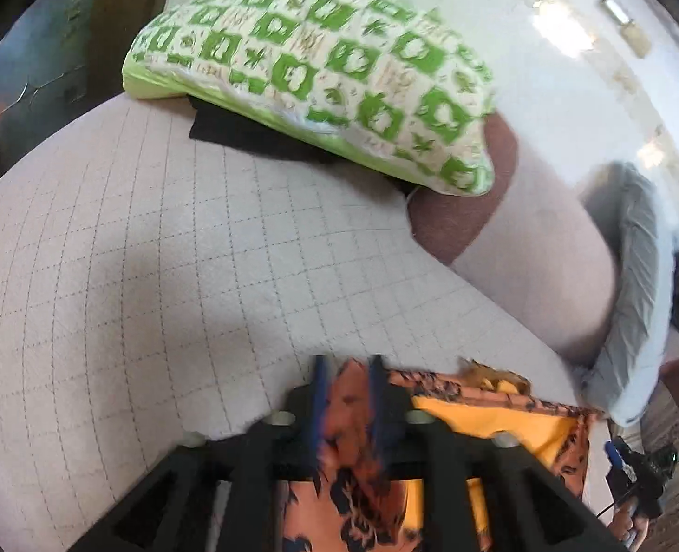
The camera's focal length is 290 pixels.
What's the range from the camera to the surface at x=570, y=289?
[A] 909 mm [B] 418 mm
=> [B] 418 mm
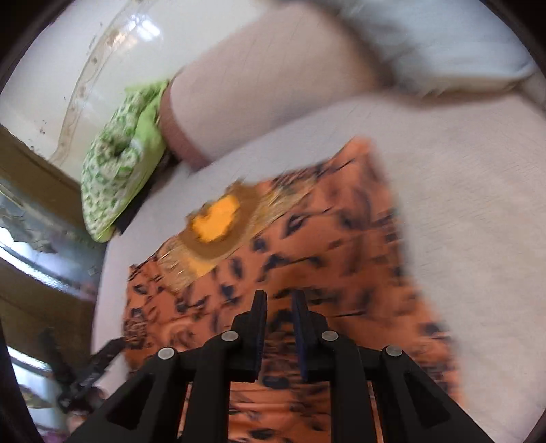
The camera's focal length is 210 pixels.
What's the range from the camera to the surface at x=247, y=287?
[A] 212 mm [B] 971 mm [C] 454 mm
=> [A] 212 mm
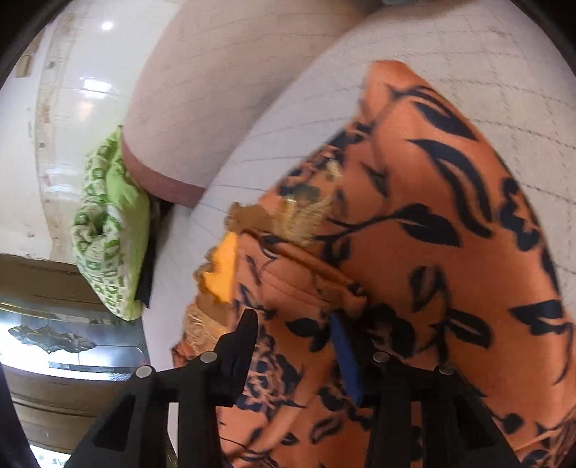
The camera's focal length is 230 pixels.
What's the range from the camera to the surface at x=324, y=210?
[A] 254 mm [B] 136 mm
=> [B] 136 mm
